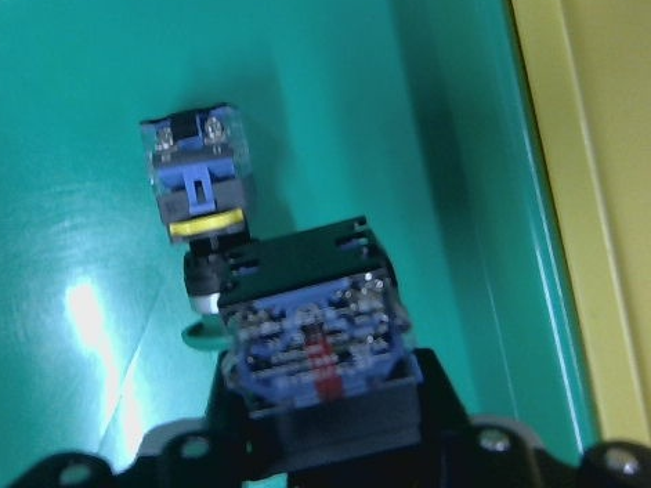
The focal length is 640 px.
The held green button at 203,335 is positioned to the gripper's left.
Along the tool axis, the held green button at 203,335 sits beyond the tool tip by 3 in.
